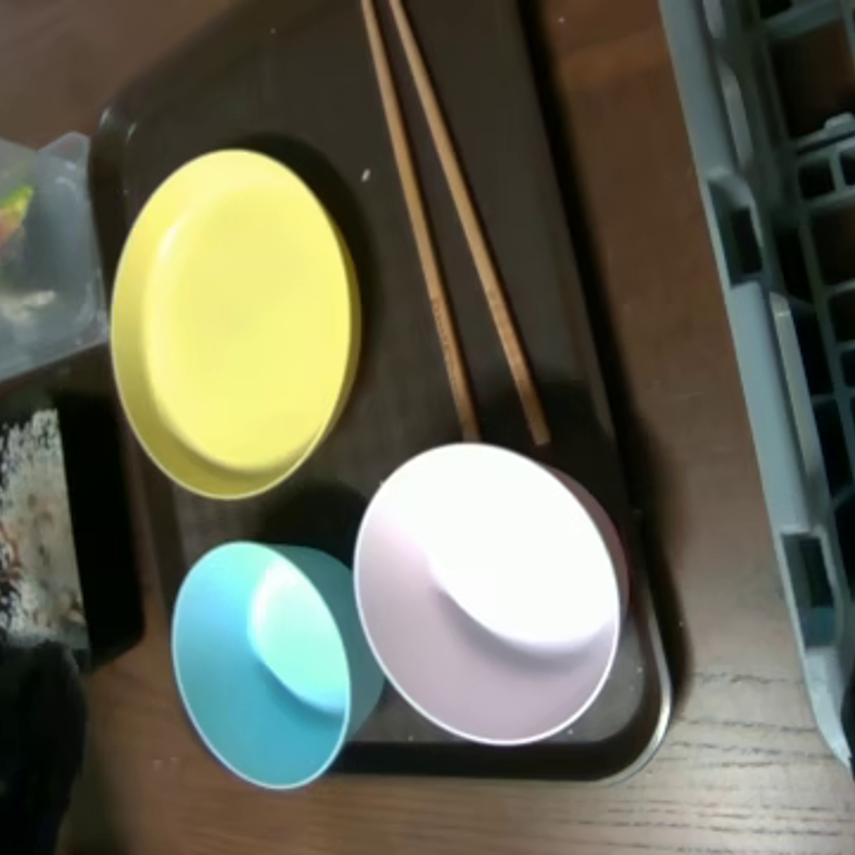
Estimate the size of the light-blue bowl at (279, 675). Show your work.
Physical span ≈ 12.1 cm
Opposite edges: (236, 542), (312, 780)
Apparent span = √((312 - 236)² + (780 - 542)²) = 250 px
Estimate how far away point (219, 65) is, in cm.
42.9
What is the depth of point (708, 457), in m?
0.302
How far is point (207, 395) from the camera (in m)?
0.445
